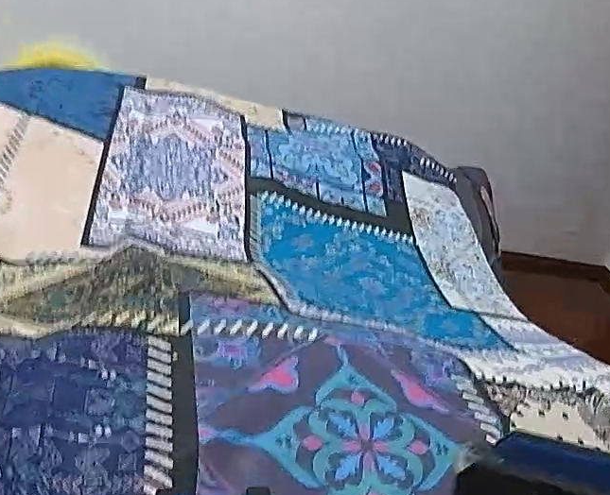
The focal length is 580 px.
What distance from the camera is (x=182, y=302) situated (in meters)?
0.37

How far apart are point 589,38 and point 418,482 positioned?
1848mm

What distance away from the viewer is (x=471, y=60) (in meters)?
1.62

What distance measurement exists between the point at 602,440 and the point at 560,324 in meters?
1.62

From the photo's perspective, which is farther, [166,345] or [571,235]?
[571,235]

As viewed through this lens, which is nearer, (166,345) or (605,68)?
(166,345)

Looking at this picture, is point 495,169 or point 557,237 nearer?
point 495,169

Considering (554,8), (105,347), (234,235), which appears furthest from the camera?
(554,8)

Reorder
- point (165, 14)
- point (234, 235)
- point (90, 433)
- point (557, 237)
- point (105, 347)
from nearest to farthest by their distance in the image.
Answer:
point (90, 433) < point (105, 347) < point (234, 235) < point (165, 14) < point (557, 237)

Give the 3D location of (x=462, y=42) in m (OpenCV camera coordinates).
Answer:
(0.467, -0.606, 1.585)

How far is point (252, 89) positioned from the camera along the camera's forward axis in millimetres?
1496

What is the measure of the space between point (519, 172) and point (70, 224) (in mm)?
1653

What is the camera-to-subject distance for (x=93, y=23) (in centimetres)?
128.4

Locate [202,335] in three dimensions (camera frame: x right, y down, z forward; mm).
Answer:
(-62, 53, 345)

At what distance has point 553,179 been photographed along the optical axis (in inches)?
75.90

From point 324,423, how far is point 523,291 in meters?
1.83

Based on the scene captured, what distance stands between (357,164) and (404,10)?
2.936 feet

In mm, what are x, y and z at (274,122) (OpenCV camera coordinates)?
(-40, -183, 832)

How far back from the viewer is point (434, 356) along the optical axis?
0.41 metres

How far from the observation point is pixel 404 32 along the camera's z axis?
152.6cm

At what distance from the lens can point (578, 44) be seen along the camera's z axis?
66.10 inches

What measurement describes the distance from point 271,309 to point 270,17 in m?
1.20

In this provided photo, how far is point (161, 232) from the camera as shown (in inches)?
22.52
